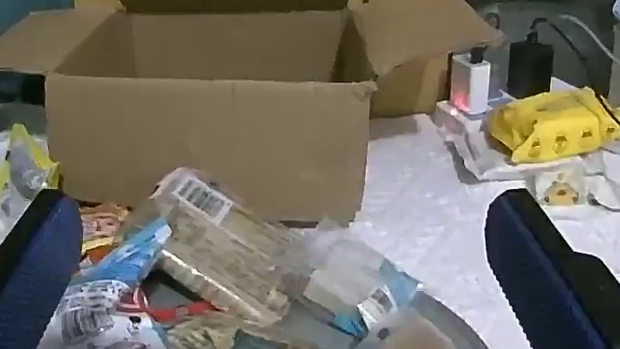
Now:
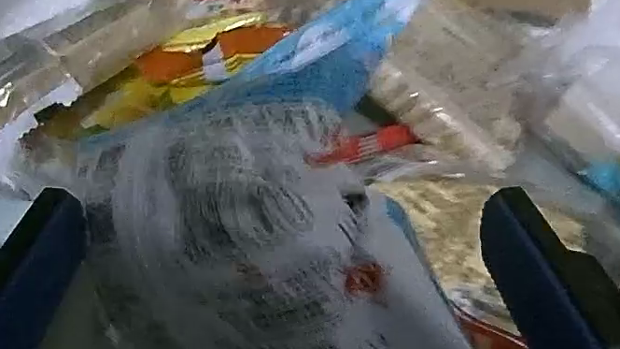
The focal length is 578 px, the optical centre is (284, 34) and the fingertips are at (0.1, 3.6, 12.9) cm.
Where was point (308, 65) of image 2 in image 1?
[114, 265]
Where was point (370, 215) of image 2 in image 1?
[142, 326]
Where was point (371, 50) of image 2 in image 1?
[147, 256]
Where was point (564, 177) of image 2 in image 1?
[321, 325]
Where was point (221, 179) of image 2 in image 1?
[77, 308]
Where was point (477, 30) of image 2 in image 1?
[257, 239]
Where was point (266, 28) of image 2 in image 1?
[110, 246]
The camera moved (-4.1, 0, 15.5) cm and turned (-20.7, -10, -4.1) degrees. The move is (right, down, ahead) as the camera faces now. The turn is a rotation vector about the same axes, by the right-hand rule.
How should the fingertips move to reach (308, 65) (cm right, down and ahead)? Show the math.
In image 1: (114, 265)
Lens distortion: too large to triangulate
Estimated depth ≈ 13.5 cm
Right of the camera = (x - centre x) · depth / focal length = (308 - 284) · 13.5 / 578 = 0.6 cm
Down from the camera = (y - centre y) · depth / focal length = (65 - 34) · 13.5 / 578 = 0.7 cm
Offset = (right, down, depth) - fingertips = (0.6, 0.7, 13.5) - (0.1, 3.6, 12.9) = (0.5, -2.9, 0.6) cm
Between the fingers? no
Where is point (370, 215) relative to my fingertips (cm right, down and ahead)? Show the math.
In image 1: (142, 326)
Lens distortion: too large to triangulate
Estimated depth ≈ 11.0 cm
Right of the camera ≈ 1.7 cm
Down from the camera ≈ 3.6 cm
Offset = (right, down, depth) - fingertips = (1.7, 3.6, 11.0) - (0.1, 3.6, 12.9) = (1.6, 0.0, -1.9) cm
Between the fingers? yes
